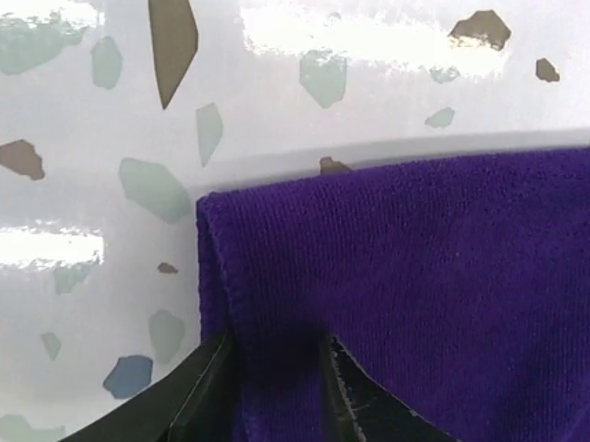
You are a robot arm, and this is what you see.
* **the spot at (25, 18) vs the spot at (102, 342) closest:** spot at (25, 18)
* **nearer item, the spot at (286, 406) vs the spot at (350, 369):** spot at (350, 369)
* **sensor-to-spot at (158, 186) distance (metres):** 0.139
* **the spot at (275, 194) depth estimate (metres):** 0.138
